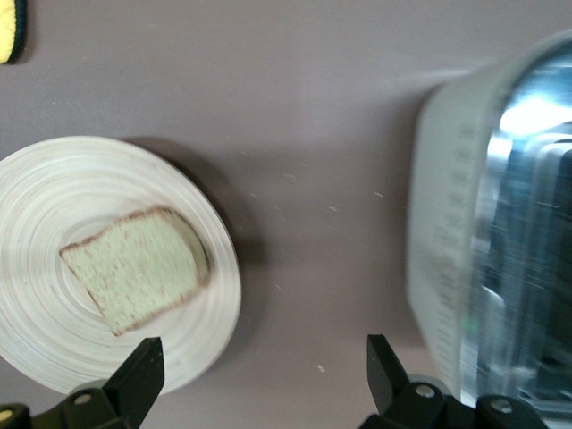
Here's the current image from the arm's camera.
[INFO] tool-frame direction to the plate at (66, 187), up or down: up
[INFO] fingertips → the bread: 250 mm
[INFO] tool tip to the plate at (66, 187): 329 mm
